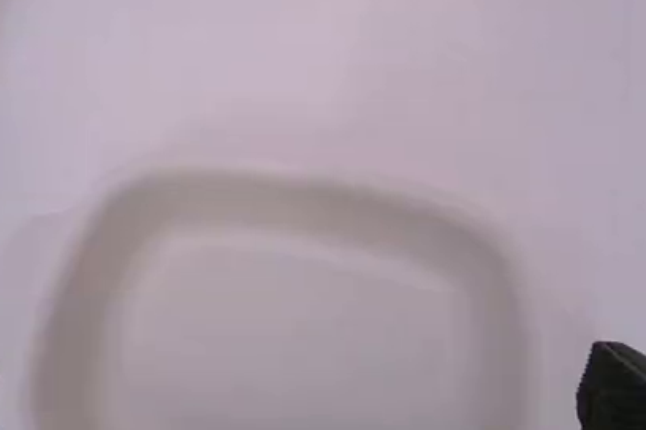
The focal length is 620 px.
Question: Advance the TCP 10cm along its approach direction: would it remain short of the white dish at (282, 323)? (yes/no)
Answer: Yes.

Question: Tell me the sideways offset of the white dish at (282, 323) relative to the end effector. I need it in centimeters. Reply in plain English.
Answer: It comes to 0.2cm to the left.

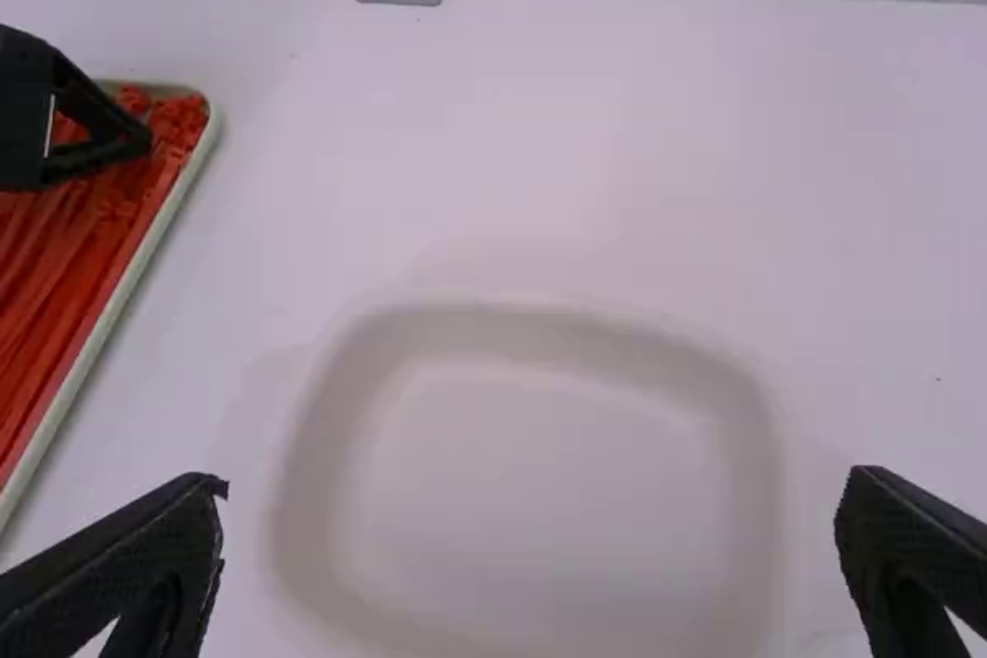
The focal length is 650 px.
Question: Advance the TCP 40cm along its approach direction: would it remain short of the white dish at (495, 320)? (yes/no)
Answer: No.

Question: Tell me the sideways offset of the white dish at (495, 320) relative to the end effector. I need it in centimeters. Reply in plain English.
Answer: It comes to 1.6cm to the left.

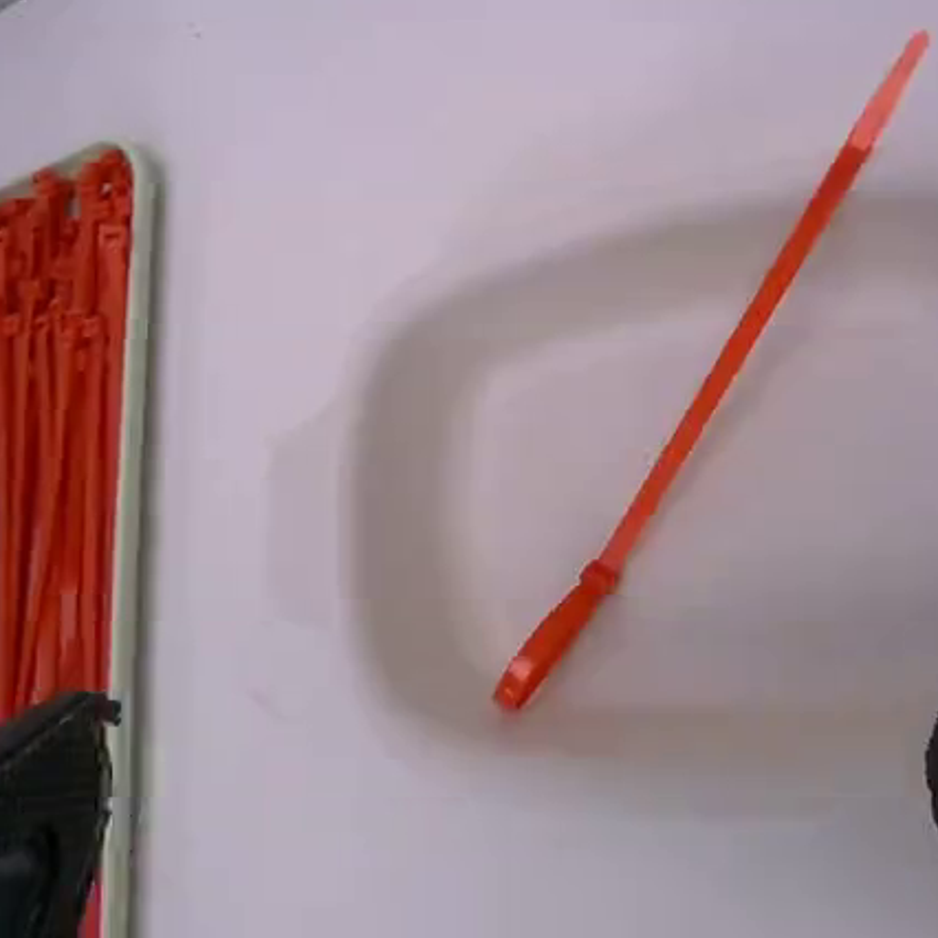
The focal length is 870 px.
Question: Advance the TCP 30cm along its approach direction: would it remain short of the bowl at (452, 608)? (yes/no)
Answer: No.

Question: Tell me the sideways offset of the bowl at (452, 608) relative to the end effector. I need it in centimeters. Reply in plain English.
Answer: It comes to 2.2cm to the left.

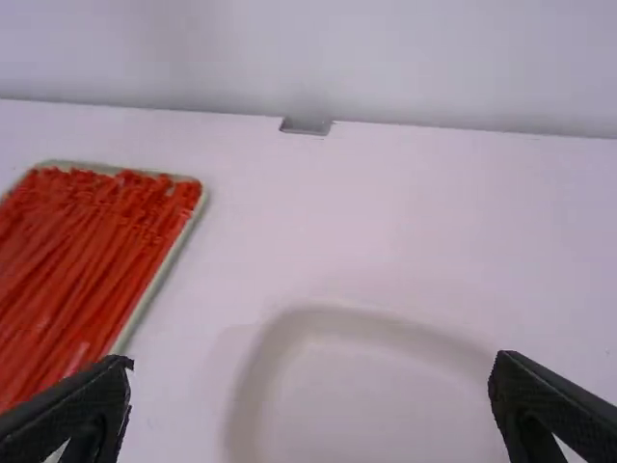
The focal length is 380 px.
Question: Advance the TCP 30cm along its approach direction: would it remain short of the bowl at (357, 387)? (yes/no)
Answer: No.

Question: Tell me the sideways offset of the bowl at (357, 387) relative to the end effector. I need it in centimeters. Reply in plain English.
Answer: It comes to 3.4cm to the right.

